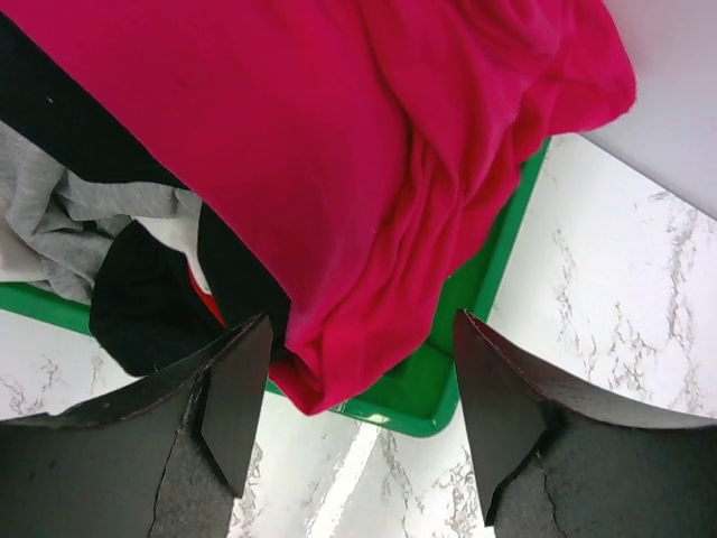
the black garment at [46, 105] horizontal side vs hand	left
gap fingertips the red cloth at [356, 133] (cm)	6.3
the black garment at [46, 105] depth along approach from the fingertips (cm)	1.7
